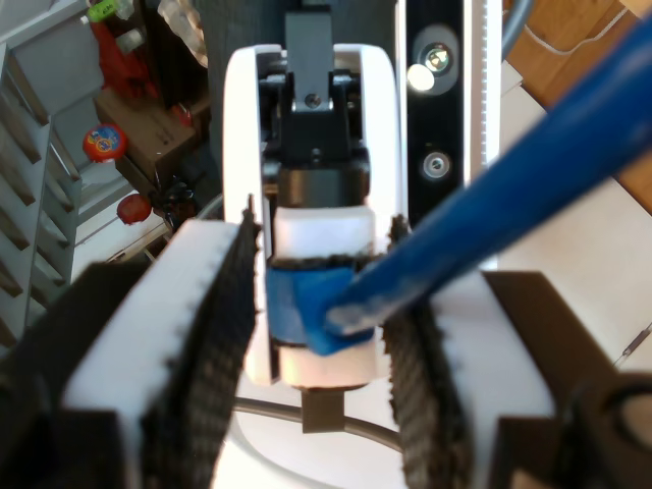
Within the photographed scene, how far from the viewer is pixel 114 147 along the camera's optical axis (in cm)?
352.3

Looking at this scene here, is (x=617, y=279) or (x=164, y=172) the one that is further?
(x=164, y=172)

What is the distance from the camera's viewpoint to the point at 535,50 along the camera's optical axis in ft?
6.25

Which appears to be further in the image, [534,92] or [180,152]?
[180,152]

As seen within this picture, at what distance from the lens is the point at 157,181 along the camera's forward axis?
3797 mm

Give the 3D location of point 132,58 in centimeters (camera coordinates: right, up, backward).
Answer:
(-101.7, 93.3, -316.9)

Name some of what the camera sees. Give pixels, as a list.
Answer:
- cable [488,215]

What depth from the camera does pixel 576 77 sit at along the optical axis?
1856 millimetres

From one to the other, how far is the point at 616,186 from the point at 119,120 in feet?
8.85

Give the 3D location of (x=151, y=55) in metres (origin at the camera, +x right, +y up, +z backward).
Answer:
(-0.887, 0.910, -3.041)

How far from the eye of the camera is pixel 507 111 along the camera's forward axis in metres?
1.98

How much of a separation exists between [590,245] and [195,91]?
8.246ft

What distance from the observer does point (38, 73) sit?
3.37m

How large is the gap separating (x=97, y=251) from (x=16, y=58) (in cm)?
172.8

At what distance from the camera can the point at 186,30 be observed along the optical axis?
5.327ft

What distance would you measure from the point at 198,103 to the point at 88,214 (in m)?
1.47

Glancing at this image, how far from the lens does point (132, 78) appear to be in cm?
332.5
